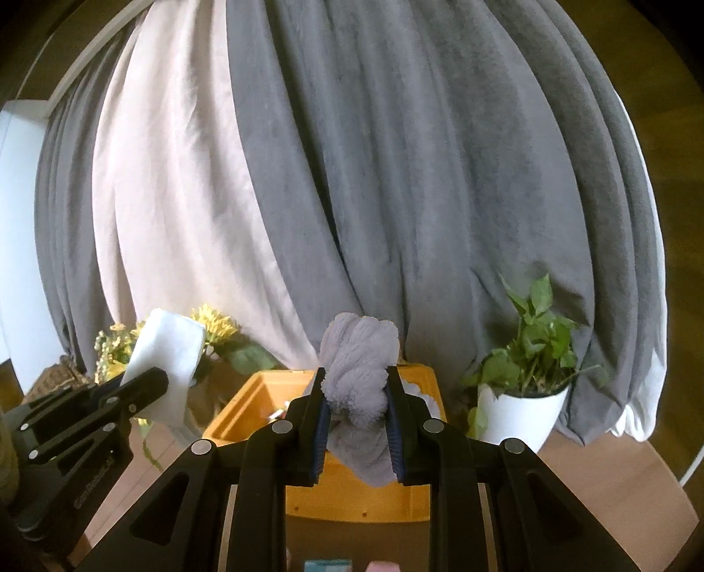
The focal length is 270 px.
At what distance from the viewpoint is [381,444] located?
0.348ft

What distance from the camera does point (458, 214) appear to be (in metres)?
0.337

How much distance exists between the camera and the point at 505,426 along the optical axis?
0.285 metres

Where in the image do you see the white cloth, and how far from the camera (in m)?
(169, 352), 0.144 m

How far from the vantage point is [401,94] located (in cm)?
29.3

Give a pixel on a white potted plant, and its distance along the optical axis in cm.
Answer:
(523, 396), 26.3 cm

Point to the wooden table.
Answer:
(616,484)

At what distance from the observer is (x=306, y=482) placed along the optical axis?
6.2 cm

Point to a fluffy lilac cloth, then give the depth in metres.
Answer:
(358, 374), 0.109 metres

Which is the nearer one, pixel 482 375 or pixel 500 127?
pixel 482 375

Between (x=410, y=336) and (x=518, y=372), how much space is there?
0.194 meters

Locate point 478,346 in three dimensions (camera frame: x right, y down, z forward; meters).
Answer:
(0.215, 0.078, 0.440)

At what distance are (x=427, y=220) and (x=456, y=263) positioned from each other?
2.80 inches

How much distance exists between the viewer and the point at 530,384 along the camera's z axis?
0.290 metres

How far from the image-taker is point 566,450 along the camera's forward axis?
0.970 feet

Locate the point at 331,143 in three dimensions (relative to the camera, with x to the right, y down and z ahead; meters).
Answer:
(-0.037, -0.231, 0.344)

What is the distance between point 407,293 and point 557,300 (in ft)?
0.792

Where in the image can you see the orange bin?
(240,418)

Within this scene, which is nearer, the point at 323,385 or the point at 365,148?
the point at 323,385

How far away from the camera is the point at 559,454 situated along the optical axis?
295mm

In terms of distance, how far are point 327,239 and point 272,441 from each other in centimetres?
34.3

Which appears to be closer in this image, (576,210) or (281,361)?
(576,210)
